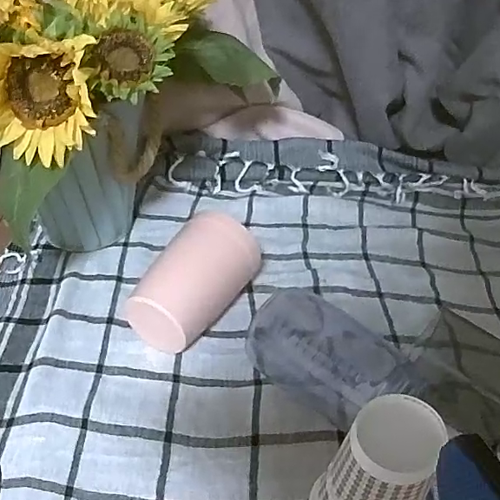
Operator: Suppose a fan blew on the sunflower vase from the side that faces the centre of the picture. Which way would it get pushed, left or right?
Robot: Left.
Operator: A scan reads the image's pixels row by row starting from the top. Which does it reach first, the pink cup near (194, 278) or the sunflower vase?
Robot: The sunflower vase.
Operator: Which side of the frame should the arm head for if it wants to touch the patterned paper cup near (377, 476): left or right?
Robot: Right.
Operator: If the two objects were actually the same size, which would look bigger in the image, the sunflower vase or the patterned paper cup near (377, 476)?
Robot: The patterned paper cup.
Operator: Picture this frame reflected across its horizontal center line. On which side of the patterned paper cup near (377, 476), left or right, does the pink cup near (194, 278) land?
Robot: Left.
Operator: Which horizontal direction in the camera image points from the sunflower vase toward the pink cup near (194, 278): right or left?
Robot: Right.
